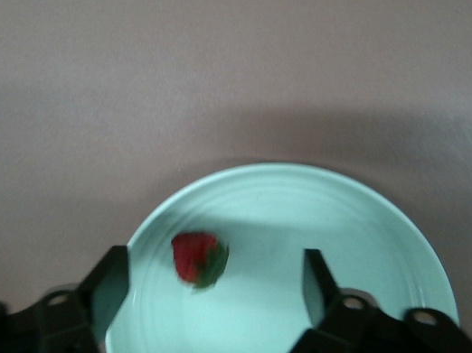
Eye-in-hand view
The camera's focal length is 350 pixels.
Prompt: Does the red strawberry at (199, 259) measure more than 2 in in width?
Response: No

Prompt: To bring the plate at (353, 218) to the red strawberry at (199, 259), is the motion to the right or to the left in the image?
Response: left

